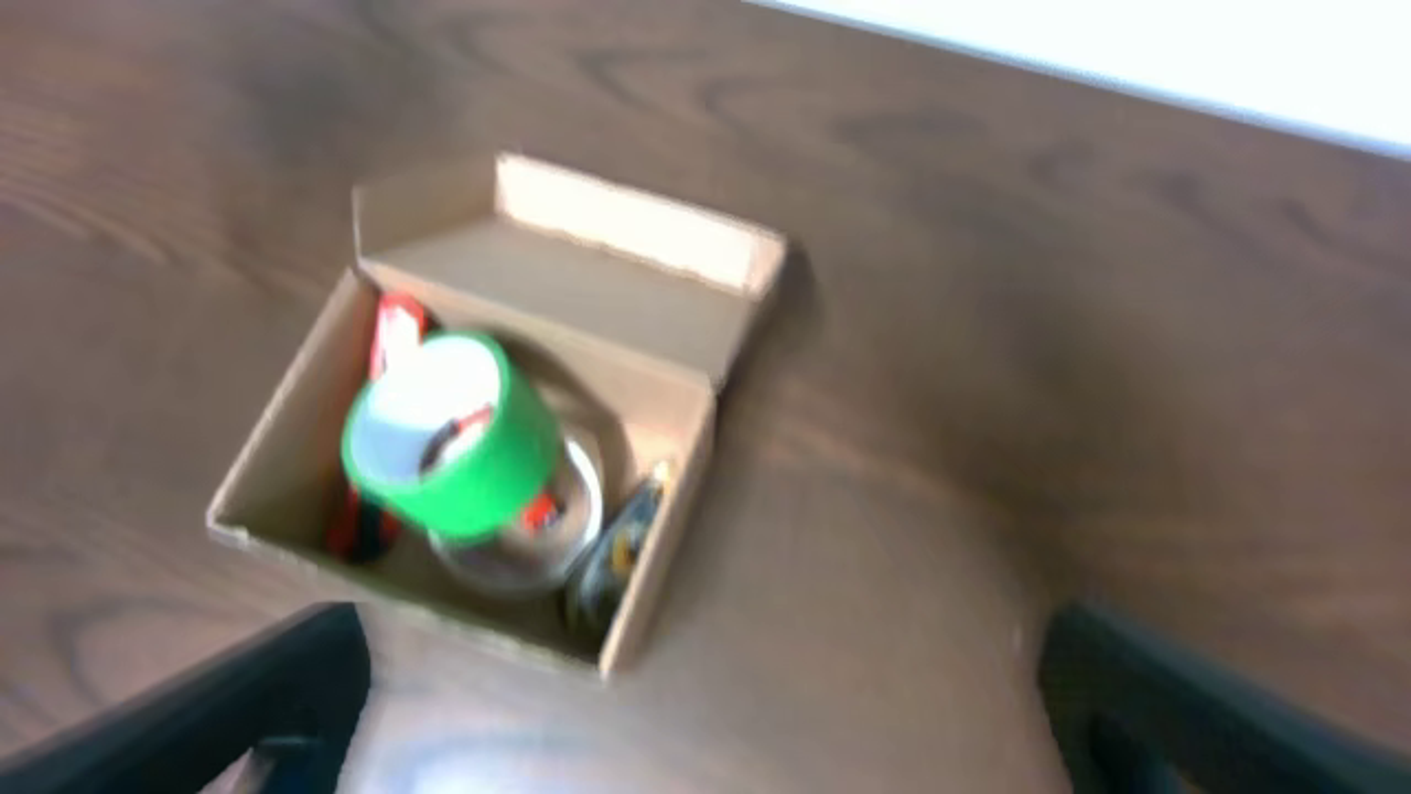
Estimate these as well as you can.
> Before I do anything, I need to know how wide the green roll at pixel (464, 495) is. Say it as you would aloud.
Eighty-two millimetres
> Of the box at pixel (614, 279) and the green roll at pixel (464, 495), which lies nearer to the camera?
The green roll
